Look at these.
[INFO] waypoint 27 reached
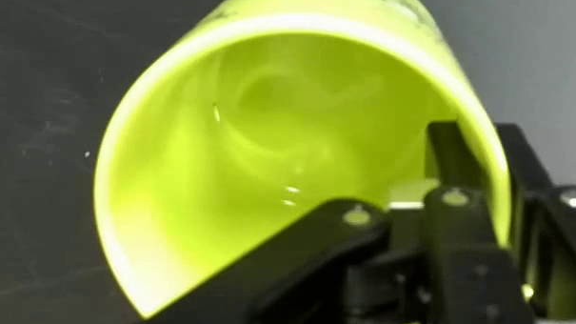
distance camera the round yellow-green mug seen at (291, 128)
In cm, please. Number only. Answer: 24.0
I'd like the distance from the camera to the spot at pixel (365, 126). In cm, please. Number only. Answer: 23.4
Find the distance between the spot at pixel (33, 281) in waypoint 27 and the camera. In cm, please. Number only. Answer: 29.9
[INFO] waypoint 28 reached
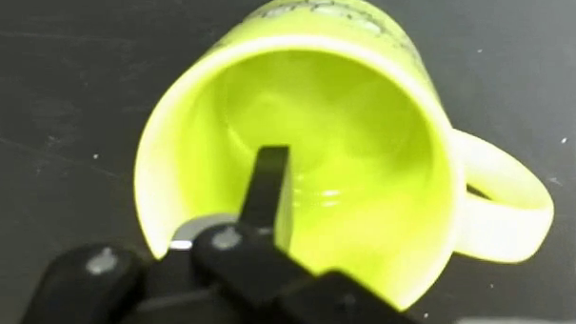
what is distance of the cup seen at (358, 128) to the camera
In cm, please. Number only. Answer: 24.9
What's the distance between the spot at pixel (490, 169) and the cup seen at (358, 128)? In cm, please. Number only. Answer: 5.7
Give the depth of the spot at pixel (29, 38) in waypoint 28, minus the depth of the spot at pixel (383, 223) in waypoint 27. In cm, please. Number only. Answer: 15.3
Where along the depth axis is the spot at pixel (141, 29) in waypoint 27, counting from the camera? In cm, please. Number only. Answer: 26.4
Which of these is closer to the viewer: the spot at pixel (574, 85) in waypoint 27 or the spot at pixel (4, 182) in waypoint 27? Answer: spot at pixel (574, 85) in waypoint 27
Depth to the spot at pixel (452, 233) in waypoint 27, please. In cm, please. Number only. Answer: 11.5
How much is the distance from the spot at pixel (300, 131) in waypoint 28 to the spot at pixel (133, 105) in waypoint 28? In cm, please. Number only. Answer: 7.2
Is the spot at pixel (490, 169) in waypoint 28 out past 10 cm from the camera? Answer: Yes.
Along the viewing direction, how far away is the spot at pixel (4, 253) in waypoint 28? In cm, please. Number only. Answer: 31.3
